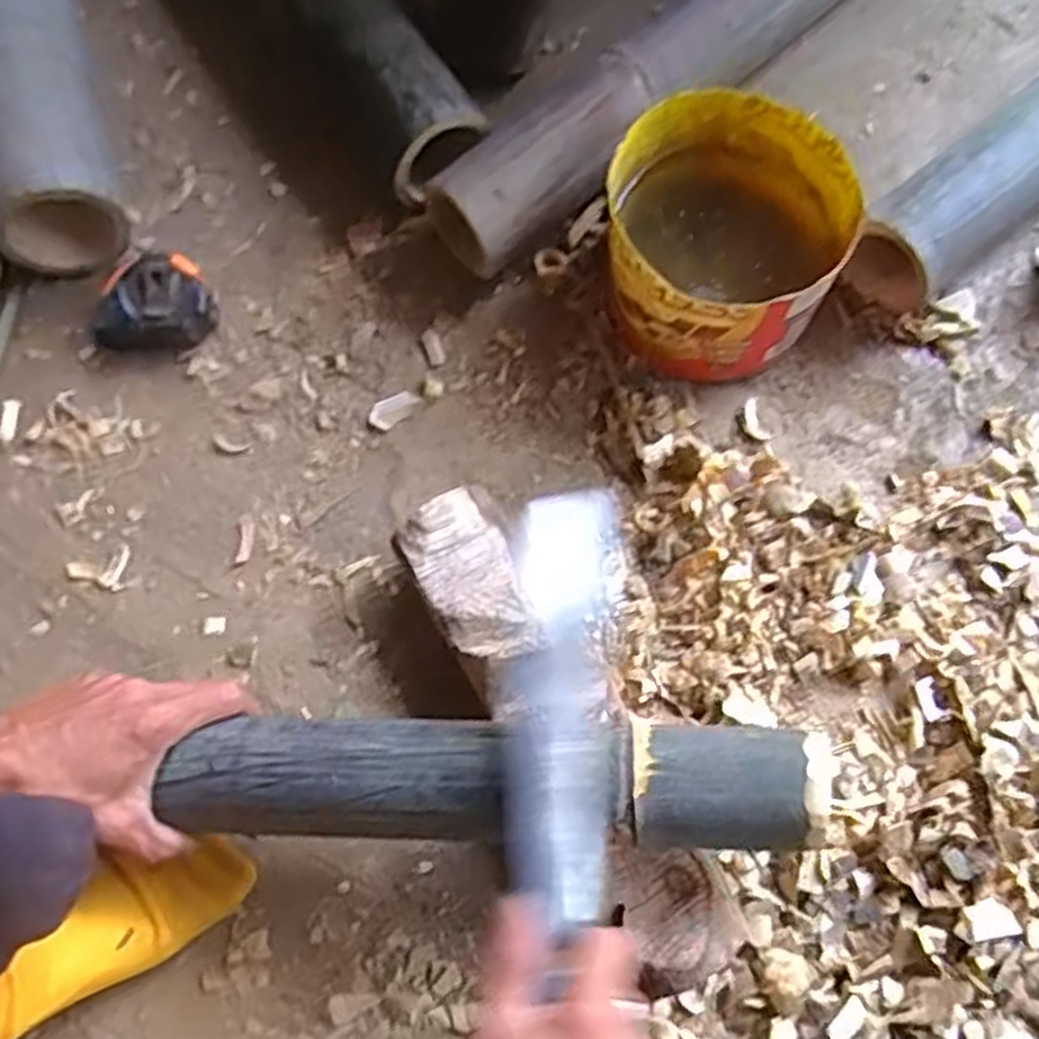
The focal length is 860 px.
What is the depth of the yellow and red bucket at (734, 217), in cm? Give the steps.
Edge pixels: (725, 87), (725, 383)
Actual size ~ 19.3 cm
Apparent size = 383 - 87 = 296 px
Distance = focal length * actual size / apparent size = 860 * 19.3 / 296 = 56.1 cm
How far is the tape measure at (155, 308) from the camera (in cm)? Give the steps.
Edge pixels: (93, 312), (218, 311)
Actual size ~ 8.6 cm
Apparent size = sqrt((218 - 93)**2 + (312 - 311)**2) = 125 px
Distance = focal length * actual size / apparent size = 860 * 8.6 / 125 = 59.2 cm
